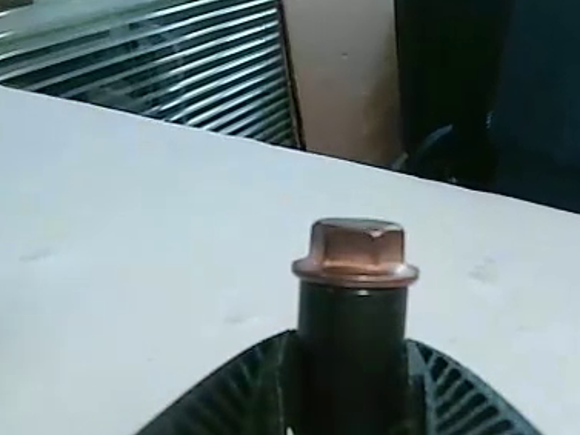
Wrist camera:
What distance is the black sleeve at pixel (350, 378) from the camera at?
~11.8 cm
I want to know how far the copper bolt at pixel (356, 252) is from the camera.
~11.8 cm
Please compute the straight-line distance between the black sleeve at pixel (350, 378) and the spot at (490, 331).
~23.7 cm
